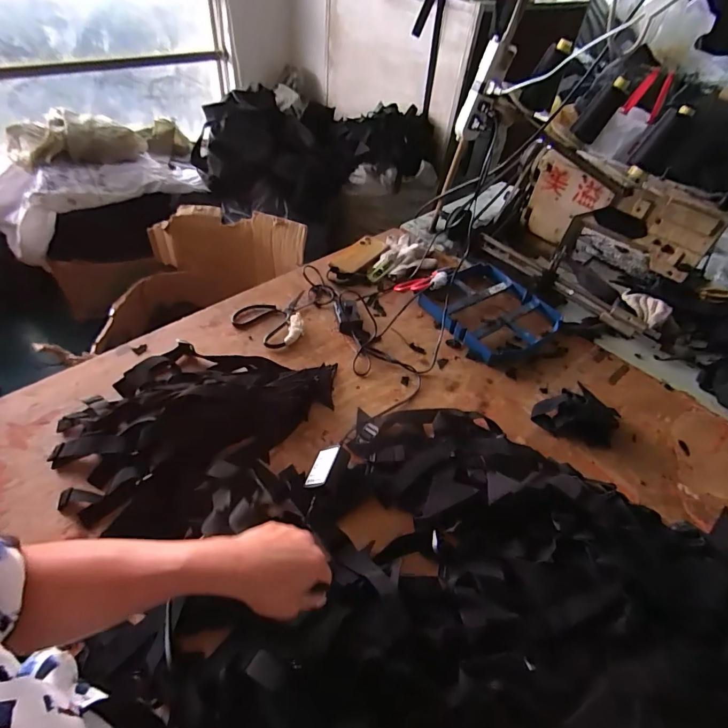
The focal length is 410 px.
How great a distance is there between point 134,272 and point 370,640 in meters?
1.445

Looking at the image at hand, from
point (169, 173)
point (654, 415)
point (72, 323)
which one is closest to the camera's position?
point (654, 415)

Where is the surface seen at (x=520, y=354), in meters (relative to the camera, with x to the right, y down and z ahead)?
(0.311, -0.020, 0.817)

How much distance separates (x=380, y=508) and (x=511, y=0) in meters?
0.919

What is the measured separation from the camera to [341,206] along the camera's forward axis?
1.527 m

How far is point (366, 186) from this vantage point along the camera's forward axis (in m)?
1.513

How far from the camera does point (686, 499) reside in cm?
63.7

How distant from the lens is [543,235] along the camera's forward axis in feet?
3.465

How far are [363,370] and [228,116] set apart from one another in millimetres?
1151

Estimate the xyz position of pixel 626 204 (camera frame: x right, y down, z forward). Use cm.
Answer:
(57.6, -35.0, 90.4)

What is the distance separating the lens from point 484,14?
4.321 feet

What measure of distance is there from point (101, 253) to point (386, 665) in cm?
150.8

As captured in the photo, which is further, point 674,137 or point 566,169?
point 674,137

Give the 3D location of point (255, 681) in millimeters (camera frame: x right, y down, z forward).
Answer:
(-110, 324, 420)

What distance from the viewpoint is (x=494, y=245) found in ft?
3.292

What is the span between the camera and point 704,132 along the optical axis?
152.7 centimetres

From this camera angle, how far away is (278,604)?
0.347 metres

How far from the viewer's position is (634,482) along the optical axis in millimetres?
642

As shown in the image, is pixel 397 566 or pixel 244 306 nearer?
pixel 397 566

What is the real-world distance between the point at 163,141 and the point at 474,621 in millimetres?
2034

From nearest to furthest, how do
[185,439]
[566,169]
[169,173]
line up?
[185,439] < [566,169] < [169,173]

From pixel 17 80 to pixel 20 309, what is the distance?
810 millimetres

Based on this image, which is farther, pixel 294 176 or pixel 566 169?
pixel 294 176
